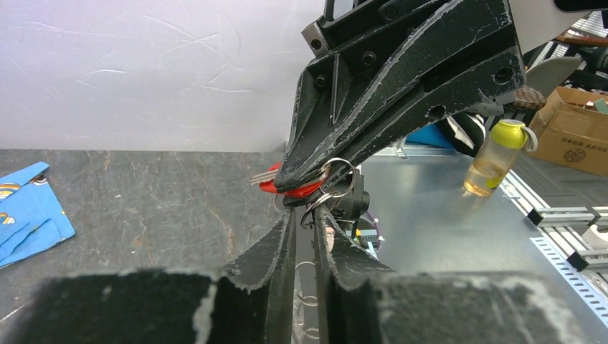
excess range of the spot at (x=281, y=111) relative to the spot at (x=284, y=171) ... 58.4 cm
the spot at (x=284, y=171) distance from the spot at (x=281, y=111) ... 60.4 cm
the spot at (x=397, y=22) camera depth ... 14.6 cm
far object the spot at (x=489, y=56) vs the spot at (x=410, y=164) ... The spot at (x=410, y=164)
